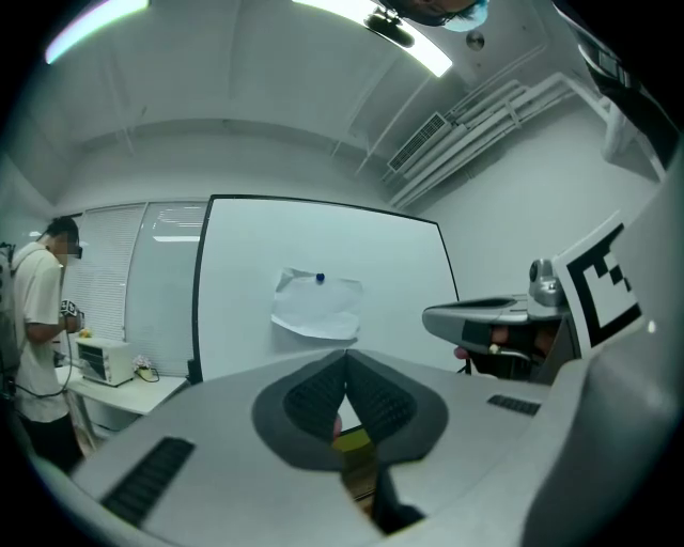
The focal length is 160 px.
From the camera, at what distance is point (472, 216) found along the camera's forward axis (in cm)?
182.1

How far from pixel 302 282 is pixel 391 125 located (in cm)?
201.3

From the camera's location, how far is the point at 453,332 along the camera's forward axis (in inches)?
4.95

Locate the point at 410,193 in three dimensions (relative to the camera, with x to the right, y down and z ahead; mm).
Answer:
(1027, -1210, 2222)

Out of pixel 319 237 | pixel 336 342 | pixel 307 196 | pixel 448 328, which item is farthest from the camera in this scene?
pixel 307 196

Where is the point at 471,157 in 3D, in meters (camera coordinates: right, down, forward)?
(1.600, -1.445, 1.443)

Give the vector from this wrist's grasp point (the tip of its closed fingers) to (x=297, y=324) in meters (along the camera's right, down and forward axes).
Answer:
(-0.150, 0.105, 0.367)

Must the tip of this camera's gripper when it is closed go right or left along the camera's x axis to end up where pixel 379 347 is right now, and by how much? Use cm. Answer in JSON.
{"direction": "right", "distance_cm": 12.6}

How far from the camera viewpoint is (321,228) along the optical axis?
61.4 cm

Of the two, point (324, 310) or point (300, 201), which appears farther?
point (300, 201)

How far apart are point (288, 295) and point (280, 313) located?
6.1cm

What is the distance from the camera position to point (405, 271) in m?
0.712

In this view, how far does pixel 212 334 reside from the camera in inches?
14.84

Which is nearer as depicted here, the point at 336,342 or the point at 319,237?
the point at 336,342

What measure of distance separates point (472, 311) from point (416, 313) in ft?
1.981

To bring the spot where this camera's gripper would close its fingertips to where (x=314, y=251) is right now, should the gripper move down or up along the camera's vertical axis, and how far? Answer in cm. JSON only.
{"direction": "up", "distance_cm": 13.1}

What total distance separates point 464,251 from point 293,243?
92.32 inches

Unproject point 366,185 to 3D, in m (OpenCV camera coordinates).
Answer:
(0.344, -1.347, 2.292)

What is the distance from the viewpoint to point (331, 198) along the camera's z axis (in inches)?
76.12

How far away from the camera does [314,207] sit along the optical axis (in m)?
0.632

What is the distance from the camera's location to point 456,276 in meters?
2.049

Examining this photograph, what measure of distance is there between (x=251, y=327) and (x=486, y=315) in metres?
0.520

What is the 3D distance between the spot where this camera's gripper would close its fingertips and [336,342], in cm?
43.6

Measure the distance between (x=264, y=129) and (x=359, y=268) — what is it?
2374 mm

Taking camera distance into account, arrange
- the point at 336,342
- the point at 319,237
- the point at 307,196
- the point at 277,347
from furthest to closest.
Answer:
the point at 307,196, the point at 319,237, the point at 336,342, the point at 277,347

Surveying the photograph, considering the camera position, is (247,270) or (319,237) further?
(319,237)

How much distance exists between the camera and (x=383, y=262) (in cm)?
67.7
